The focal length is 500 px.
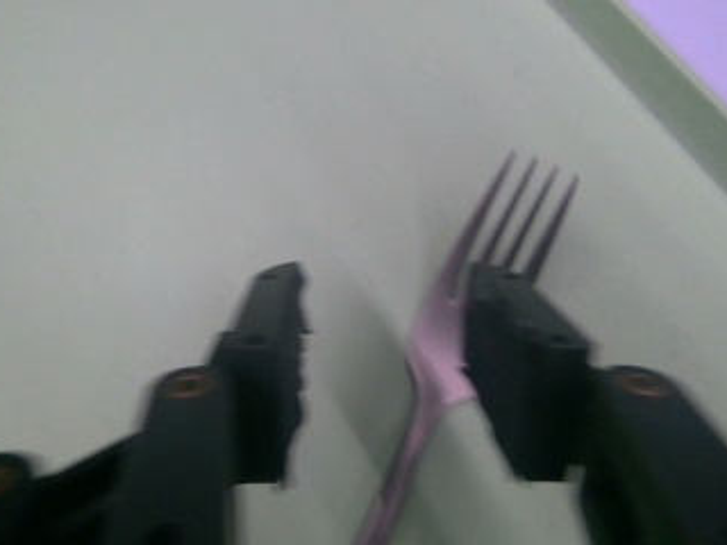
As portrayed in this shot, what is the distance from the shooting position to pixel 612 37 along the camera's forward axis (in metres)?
0.154

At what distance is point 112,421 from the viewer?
129mm

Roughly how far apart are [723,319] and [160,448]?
0.472 ft

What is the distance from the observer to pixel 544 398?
72mm

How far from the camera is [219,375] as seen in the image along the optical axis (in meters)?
0.069

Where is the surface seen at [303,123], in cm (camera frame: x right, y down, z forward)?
(-1.9, -4.7, 15.5)

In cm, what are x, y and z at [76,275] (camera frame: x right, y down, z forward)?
(-8.5, 0.1, 14.1)

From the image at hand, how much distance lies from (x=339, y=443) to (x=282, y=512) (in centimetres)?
2.2

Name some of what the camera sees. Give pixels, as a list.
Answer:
- fork (450, 330)

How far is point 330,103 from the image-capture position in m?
0.157

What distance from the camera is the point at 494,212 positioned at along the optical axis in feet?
0.478

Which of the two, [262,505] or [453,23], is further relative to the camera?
[453,23]

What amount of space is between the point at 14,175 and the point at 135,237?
47mm

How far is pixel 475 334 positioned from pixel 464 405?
0.148 ft

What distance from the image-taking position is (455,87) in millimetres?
158

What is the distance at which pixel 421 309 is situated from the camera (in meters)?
0.138

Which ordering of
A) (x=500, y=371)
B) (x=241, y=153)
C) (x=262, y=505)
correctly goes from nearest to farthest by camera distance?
1. (x=500, y=371)
2. (x=262, y=505)
3. (x=241, y=153)

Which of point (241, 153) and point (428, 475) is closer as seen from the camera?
point (428, 475)
